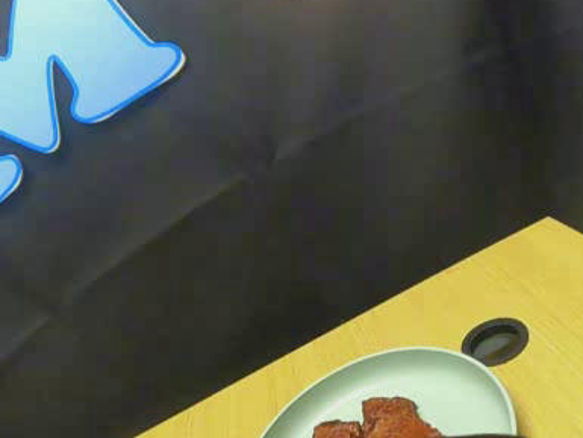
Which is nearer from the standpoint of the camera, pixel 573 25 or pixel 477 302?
pixel 477 302

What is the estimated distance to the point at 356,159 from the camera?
562 millimetres

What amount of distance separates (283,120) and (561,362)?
1.354 ft

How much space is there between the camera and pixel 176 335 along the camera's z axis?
0.584 m

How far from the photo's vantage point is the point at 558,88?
517 millimetres

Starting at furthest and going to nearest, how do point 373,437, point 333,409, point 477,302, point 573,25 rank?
point 573,25, point 477,302, point 333,409, point 373,437

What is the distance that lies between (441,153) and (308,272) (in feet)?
0.744

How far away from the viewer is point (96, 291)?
0.568 metres

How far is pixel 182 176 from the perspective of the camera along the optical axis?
0.561m

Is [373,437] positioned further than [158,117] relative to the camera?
No

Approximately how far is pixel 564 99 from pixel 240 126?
38.4 centimetres

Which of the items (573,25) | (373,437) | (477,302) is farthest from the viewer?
(573,25)

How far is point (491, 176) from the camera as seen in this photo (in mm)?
565

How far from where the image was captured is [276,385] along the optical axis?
43.5 cm

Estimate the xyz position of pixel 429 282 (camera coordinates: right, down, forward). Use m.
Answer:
(0.137, 0.069, 0.467)

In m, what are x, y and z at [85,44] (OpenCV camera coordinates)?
(-0.254, -0.260, 0.526)

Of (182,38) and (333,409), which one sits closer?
(333,409)

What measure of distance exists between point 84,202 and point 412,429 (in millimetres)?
470

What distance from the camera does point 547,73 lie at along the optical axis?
520 millimetres

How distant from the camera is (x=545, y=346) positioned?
295 millimetres

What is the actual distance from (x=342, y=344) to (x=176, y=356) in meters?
0.253

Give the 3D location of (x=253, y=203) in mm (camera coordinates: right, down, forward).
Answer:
(-44, -21, 569)

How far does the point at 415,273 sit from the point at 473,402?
12.48 inches
